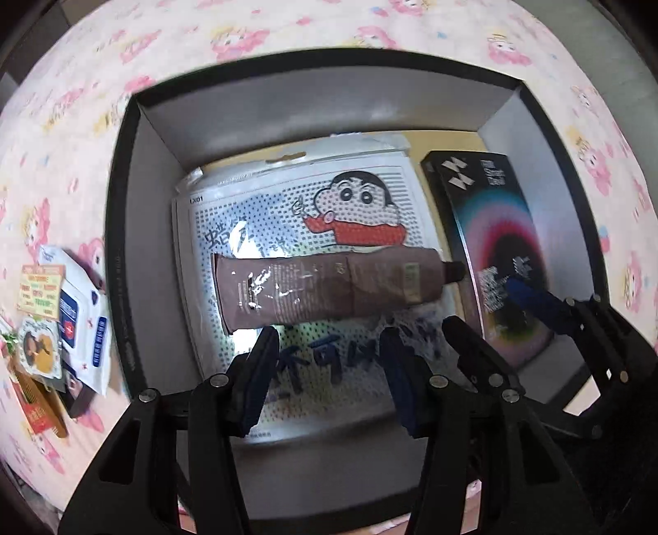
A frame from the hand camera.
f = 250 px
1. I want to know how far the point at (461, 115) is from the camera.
167 mm
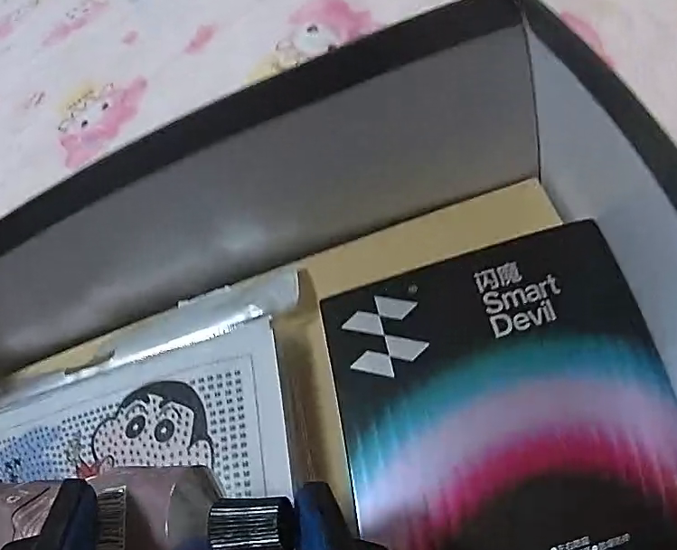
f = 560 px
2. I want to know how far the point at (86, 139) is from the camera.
346 mm
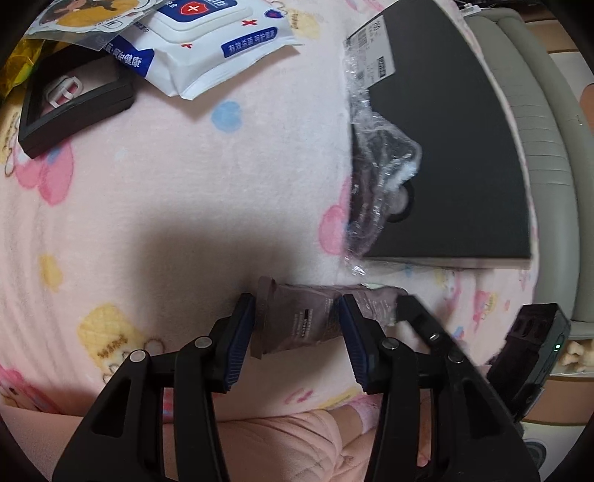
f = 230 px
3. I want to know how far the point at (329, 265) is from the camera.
143 mm
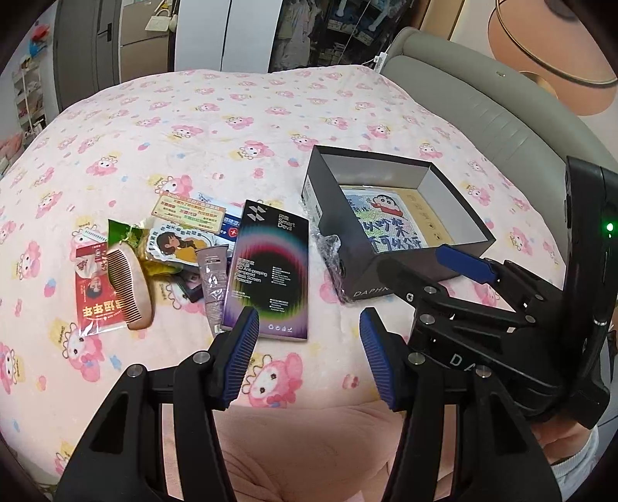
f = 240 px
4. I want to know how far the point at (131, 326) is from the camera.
218 mm
